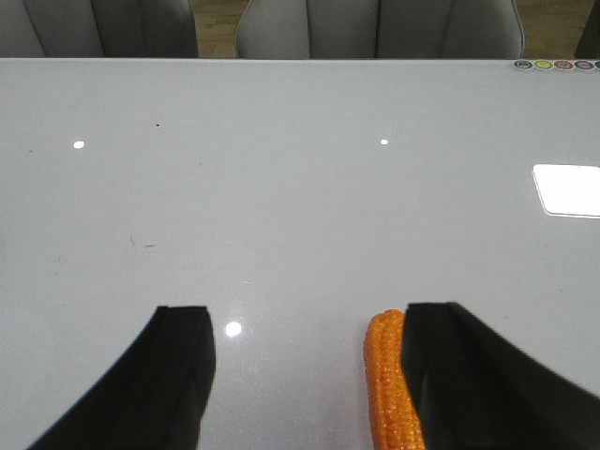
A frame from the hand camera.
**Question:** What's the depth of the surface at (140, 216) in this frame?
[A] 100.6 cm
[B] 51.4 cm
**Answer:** B

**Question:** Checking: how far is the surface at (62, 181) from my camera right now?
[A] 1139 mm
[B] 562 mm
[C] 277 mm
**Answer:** B

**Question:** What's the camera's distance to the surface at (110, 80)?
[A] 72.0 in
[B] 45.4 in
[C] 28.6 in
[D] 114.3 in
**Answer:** C

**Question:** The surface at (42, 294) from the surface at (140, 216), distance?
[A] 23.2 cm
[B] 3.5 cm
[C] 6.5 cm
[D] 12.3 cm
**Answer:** D

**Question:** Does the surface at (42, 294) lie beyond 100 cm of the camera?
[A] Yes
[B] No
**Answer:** B

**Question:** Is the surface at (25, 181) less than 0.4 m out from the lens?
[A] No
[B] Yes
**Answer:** A

